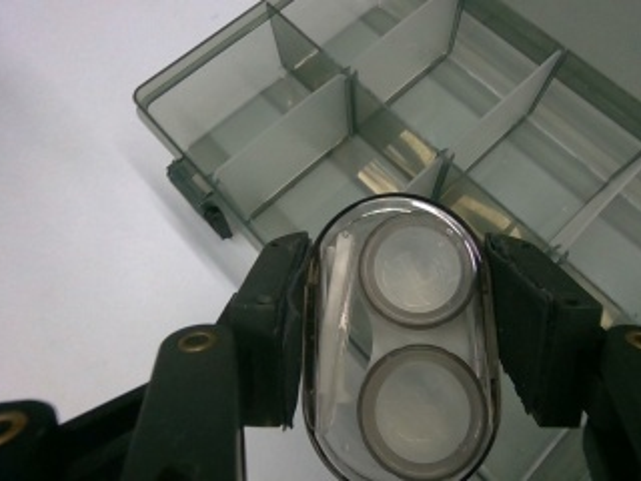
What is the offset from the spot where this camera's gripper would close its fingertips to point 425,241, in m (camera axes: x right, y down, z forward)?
(0.001, -0.006, -0.028)

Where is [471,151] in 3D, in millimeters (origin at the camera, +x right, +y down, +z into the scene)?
(59, -34, 163)

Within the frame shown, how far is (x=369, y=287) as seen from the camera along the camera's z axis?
0.272ft

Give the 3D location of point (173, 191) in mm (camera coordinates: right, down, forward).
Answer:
(-64, -21, 197)

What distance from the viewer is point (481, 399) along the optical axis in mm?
74

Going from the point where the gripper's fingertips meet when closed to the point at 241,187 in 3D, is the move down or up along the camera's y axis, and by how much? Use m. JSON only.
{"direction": "up", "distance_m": 0.026}

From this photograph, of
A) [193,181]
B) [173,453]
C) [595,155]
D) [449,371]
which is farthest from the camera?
[595,155]

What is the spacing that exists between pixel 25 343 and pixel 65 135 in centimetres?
9.4

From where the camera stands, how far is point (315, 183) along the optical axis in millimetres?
189

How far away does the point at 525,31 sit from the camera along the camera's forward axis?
158 mm

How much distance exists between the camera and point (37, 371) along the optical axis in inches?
6.99

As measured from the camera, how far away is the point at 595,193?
0.561 feet

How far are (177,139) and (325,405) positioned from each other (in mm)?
150

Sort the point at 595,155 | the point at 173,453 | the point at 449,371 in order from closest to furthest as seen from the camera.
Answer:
the point at 173,453, the point at 449,371, the point at 595,155

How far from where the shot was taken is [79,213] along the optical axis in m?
0.198

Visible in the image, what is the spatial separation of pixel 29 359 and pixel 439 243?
0.568 feet

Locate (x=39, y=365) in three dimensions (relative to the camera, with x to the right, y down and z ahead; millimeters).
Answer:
(-108, 49, 178)

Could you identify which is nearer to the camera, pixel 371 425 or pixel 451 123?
pixel 371 425

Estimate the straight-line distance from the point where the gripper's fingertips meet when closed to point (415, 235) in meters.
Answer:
0.028

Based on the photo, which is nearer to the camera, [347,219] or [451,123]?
[347,219]

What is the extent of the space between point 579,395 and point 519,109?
138 mm

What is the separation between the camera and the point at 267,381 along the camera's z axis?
6.9cm

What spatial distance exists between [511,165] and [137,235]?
6.43 inches

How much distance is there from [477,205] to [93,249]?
157mm

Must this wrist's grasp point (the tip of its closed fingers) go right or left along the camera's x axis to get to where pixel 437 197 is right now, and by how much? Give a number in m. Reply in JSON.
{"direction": "right", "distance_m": 0.027}

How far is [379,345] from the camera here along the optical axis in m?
0.081

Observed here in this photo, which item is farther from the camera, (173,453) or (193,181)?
(193,181)
